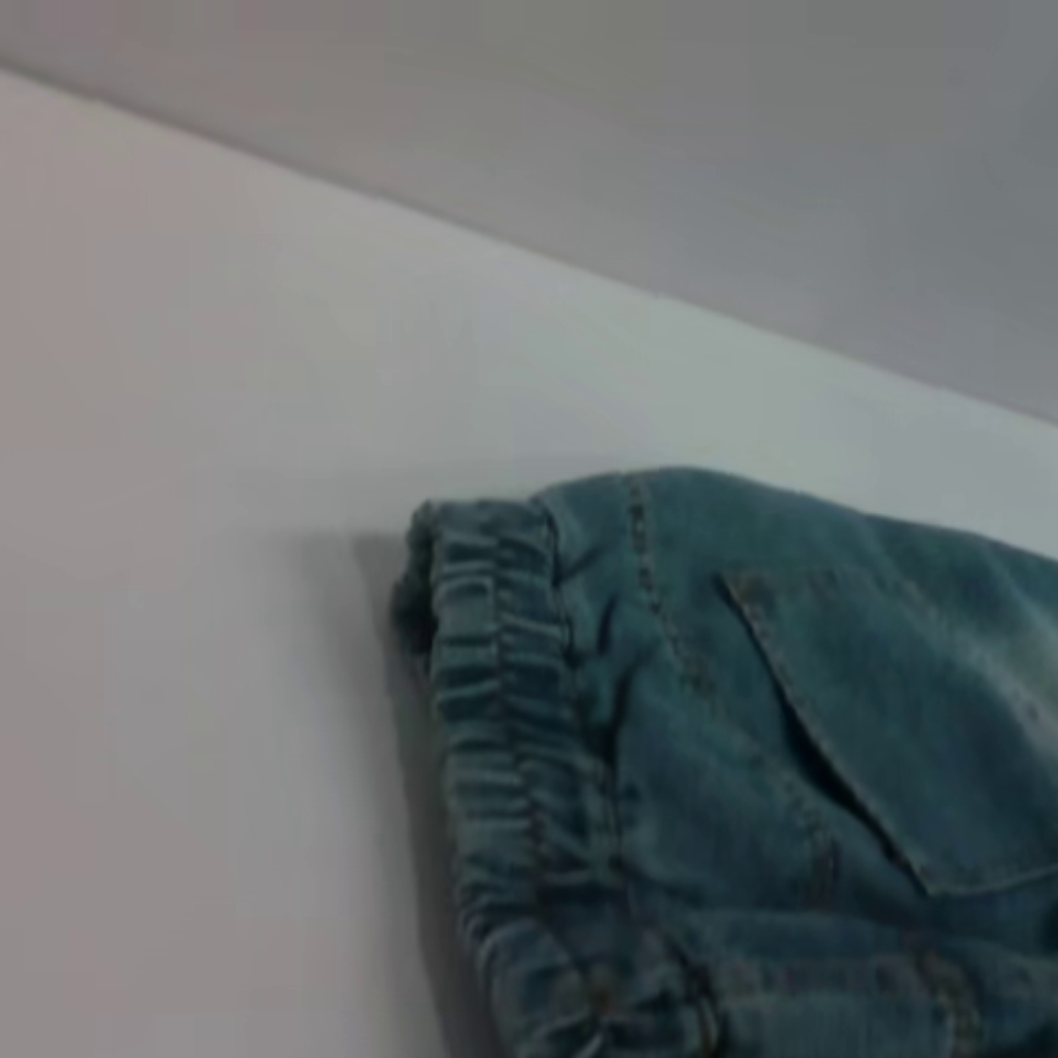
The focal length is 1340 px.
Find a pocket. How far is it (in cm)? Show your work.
Pixel: (891, 695)
Opposite edges: (805, 571), (1024, 880)
Apparent span = √((1024 − 805)² + (880 − 571)²) = 379 px
Actual span ≈ 12.2 cm
Distance = focal length × actual span ÷ apparent span = 1340 × 12.2 ÷ 379 = 43.1 cm
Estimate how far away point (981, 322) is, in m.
0.605
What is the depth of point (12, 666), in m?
0.281
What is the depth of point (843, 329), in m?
0.581
